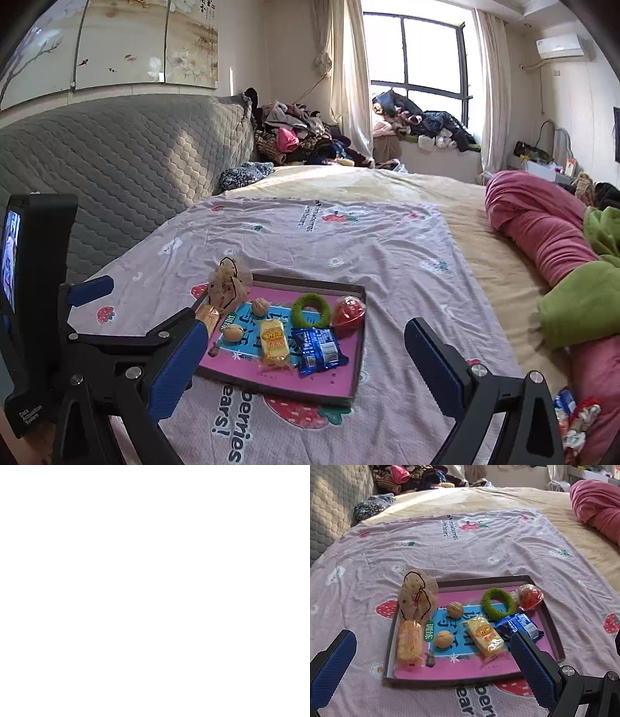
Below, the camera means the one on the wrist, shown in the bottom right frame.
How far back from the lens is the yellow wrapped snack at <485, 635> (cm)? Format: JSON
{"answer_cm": 31.3}
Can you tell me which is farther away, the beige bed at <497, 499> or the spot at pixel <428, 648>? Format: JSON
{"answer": "beige bed at <497, 499>"}
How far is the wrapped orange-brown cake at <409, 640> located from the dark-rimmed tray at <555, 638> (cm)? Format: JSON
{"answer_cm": 26.2}
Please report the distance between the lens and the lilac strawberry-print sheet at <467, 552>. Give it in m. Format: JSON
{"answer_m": 0.543}
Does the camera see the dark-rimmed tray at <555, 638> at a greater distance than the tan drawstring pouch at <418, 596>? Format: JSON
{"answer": false}
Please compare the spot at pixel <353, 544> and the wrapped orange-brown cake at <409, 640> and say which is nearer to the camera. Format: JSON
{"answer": "wrapped orange-brown cake at <409, 640>"}
